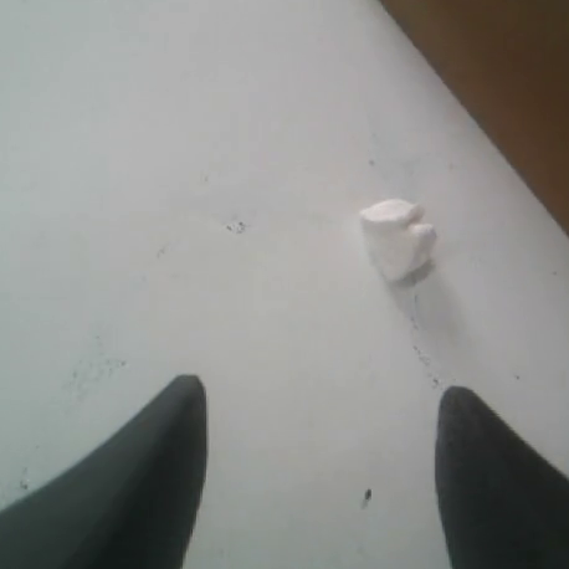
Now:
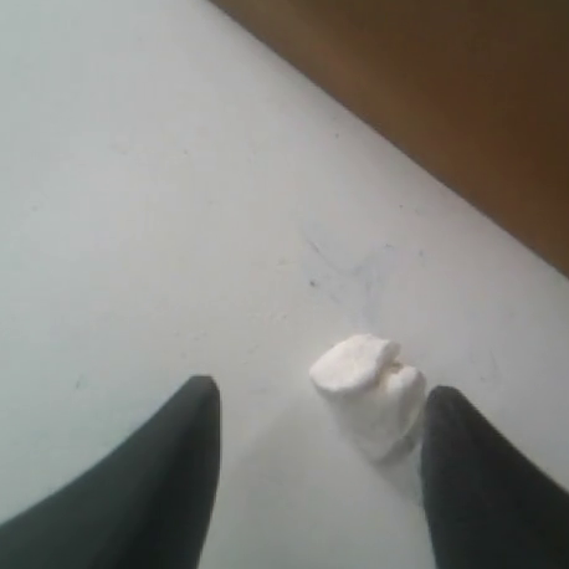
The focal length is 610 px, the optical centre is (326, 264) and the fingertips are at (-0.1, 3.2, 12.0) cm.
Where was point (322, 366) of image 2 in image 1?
[368, 210]
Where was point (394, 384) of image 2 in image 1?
[416, 230]
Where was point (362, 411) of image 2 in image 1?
[389, 243]
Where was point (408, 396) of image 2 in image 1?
[423, 242]
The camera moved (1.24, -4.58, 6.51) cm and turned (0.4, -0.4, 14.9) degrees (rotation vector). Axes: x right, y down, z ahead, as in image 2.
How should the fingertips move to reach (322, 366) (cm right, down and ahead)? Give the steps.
Same point in image 1: (368, 210)
Lens distortion: small
With the camera's turn undone = (368, 210) rotated by (-0.4, 0.4, -14.9) degrees = (357, 205)
Shift in y = 205 - 366 = -161 px
Pixels from centre = 205 - 264 = -59 px
Depth = (focal length * move down - pixels from centre * move ahead) / shift = (610 * (-4.58) - (-59) * 6.51) / (-161) = (-2793.8 - (-384.09)) / (-161) = -2409.71 / (-161) = 15.0 cm
Right of the camera = (x - centre x) * depth / focal length = (322 - 326) * 15.0 / 610 = -0.1 cm
Down from the camera = (y - centre y) * depth / focal length = (366 - 264) * 15.0 / 610 = 2.5 cm
From the fingertips = (right, down, depth) - fingertips = (-0.1, 2.5, 15.0) - (-0.1, 3.2, 12.0) = (0.0, -0.7, 3.0) cm
If I closed now, would that point be between the fingertips? no
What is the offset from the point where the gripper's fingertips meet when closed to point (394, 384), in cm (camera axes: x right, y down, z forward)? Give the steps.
Same point in image 1: (416, 230)
Lens distortion: small
With the camera's turn undone = (416, 230) rotated by (-0.4, 0.4, -14.9) degrees = (409, 212)
Shift in y = 212 - 384 = -172 px
Pixels from centre = 212 - 264 = -52 px
Depth = (focal length * move down - pixels from centre * move ahead) / shift = (610 * (-4.58) - (-52) * 6.51) / (-172) = (-2793.8 - (-338.52)) / (-172) = -2455.28 / (-172) = 14.3 cm
Right of the camera = (x - centre x) * depth / focal length = (394 - 326) * 14.3 / 610 = 1.6 cm
Down from the camera = (y - centre y) * depth / focal length = (384 - 264) * 14.3 / 610 = 2.8 cm
From the fingertips = (right, down, depth) - fingertips = (1.6, 2.8, 14.3) - (-0.1, 3.2, 12.0) = (1.7, -0.4, 2.3) cm
If I closed now, would that point be between the fingertips? no
